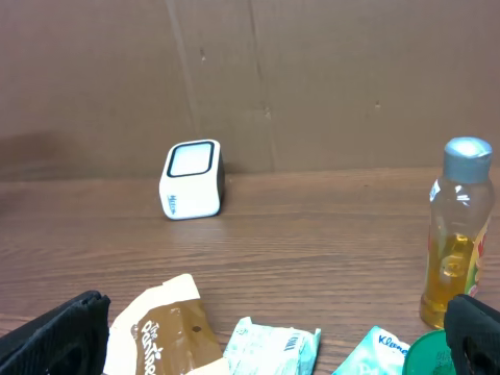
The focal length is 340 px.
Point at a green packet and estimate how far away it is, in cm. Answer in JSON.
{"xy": [268, 349], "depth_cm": 27.2}
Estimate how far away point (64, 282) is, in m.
0.42
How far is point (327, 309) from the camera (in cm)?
33.0
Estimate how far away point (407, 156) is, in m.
0.59
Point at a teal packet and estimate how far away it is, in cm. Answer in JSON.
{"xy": [376, 358], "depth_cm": 24.6}
